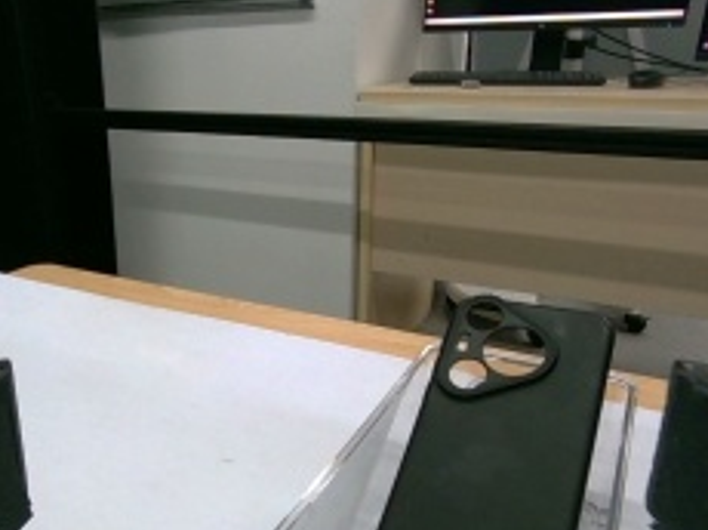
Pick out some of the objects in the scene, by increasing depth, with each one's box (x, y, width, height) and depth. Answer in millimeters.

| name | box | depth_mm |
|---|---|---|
| black computer mouse | [628, 68, 37, 21] | 1394 |
| black keyboard | [409, 71, 197, 15] | 1618 |

